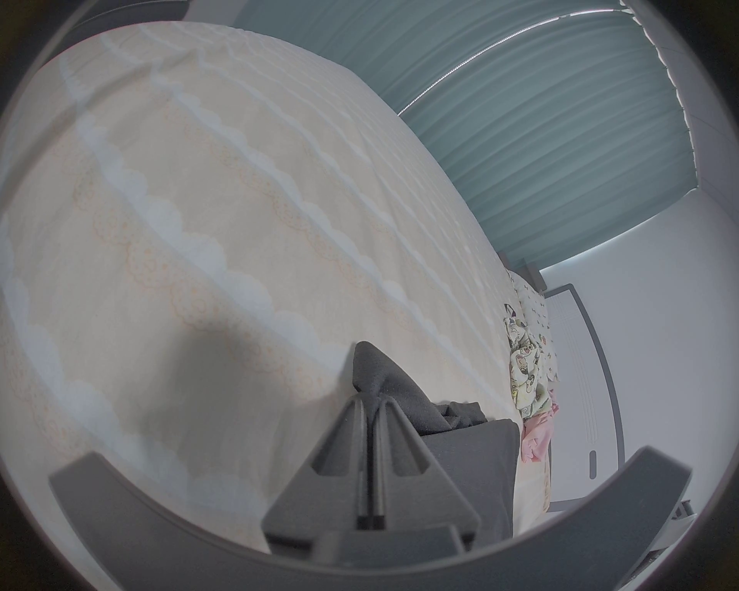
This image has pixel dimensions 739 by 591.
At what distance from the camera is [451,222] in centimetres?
42.9

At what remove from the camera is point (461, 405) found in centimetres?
16.8

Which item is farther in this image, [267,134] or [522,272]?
[522,272]

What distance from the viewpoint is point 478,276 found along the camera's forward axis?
0.433 m

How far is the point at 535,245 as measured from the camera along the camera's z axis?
1.384 metres

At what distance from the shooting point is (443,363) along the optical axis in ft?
0.591

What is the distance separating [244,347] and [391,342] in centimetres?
9.5

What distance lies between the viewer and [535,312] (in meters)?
0.991

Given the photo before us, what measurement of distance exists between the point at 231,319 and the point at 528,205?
1.805 metres

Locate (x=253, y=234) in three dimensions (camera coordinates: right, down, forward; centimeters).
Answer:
(-6.0, -3.2, 9.3)

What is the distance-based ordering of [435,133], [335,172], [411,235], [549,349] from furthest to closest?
[435,133], [549,349], [411,235], [335,172]

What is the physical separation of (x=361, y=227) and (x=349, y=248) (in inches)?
1.21

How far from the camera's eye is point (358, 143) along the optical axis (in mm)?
231

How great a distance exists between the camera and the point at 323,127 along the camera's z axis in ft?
0.602

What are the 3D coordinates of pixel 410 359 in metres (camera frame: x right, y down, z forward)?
(0.031, 0.048, 0.146)

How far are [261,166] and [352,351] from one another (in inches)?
5.23

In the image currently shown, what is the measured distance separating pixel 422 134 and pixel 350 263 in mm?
1443

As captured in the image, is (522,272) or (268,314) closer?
(268,314)

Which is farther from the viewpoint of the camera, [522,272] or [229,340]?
[522,272]

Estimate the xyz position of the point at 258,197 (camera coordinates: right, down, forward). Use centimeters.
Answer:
(-6.5, -5.8, 10.1)

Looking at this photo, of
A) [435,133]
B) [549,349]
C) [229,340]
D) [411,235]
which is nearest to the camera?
[229,340]

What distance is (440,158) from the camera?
1.150 meters

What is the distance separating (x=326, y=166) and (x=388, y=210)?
0.268ft
